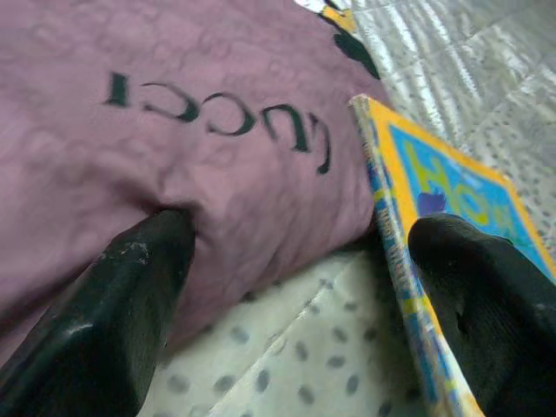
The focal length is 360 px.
* **the surface at (192,93) depth (from camera) (mm):** 129
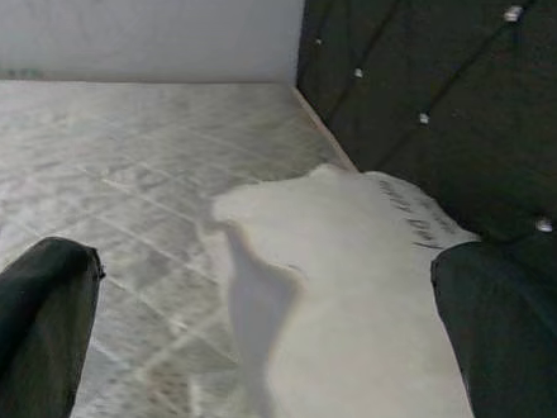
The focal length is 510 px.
* **the surface at (476,158) depth (from camera) (mm):** 693
